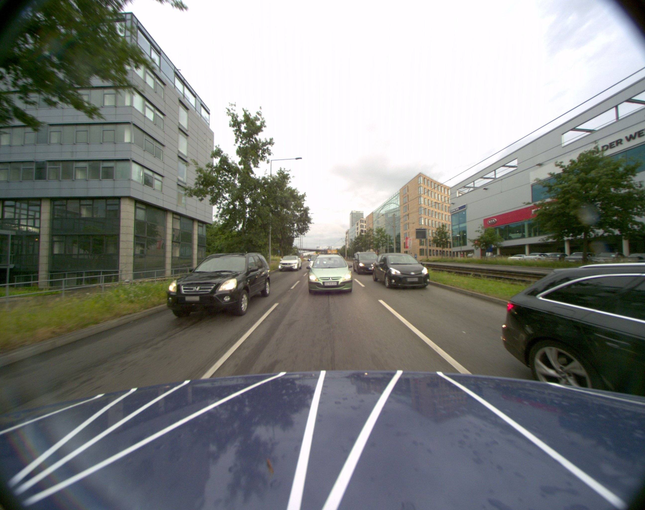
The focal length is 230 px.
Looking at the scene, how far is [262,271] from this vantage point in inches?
325

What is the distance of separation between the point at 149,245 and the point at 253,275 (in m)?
23.0

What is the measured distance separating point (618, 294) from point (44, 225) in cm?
3417

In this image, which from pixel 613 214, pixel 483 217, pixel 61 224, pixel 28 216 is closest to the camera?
pixel 613 214

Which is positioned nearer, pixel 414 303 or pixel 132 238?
pixel 414 303

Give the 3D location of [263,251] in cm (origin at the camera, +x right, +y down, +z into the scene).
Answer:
(-466, -47, 1762)

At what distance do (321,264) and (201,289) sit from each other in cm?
581

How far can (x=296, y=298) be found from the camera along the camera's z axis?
28.6 feet

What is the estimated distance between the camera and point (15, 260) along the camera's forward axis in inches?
934

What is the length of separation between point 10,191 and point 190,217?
47.1 feet

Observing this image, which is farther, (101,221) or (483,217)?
(483,217)

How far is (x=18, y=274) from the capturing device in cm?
2130

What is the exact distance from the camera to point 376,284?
11826 millimetres

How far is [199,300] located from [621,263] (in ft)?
103

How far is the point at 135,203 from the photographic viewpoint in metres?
21.7

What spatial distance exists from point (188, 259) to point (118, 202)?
1006cm

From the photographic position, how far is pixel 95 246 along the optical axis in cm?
2462

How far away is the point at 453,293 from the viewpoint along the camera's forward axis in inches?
334

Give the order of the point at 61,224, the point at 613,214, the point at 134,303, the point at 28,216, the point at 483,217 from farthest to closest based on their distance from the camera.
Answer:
the point at 483,217, the point at 28,216, the point at 61,224, the point at 613,214, the point at 134,303

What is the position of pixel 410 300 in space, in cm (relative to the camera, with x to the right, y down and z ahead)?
(292, 146, 765)

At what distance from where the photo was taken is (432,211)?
78.9 meters

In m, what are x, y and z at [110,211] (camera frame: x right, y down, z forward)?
(-22.34, -4.79, 23.74)

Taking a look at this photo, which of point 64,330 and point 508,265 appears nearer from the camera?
point 64,330
